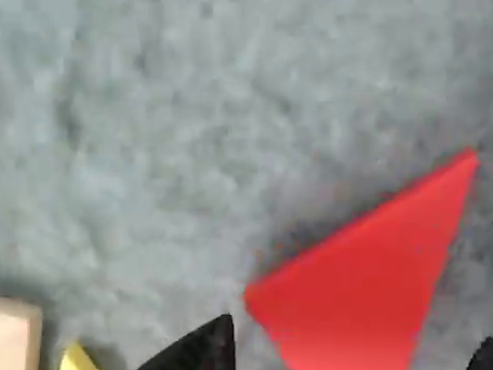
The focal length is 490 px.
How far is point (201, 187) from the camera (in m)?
0.130
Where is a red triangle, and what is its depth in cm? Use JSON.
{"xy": [362, 308], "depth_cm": 12.9}
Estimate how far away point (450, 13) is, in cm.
11.8
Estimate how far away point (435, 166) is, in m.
0.127
